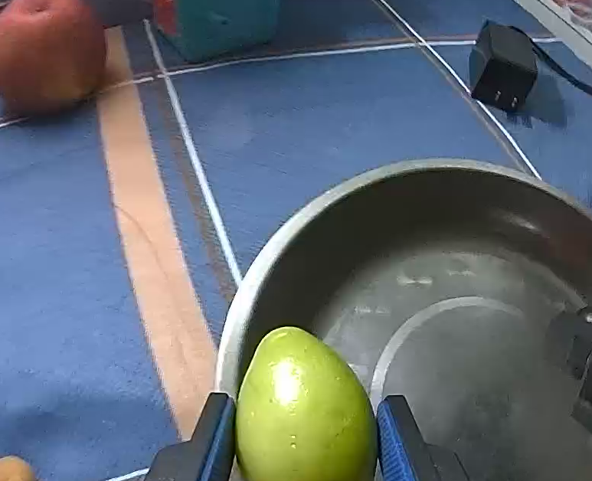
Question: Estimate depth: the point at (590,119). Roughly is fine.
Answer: 0.32 metres

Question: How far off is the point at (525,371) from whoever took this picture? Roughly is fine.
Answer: 0.20 metres

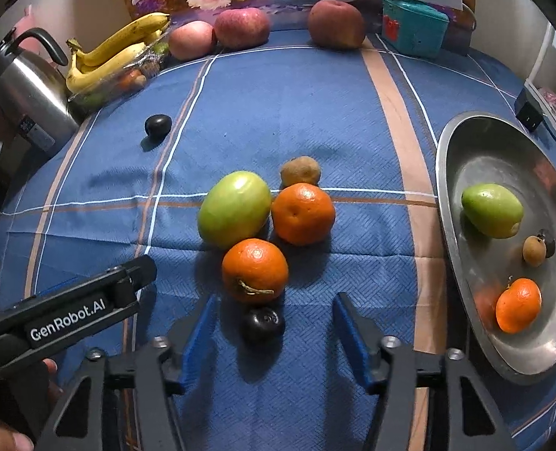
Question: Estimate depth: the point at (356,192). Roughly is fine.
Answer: 0.15 metres

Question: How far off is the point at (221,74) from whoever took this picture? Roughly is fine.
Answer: 0.23 metres

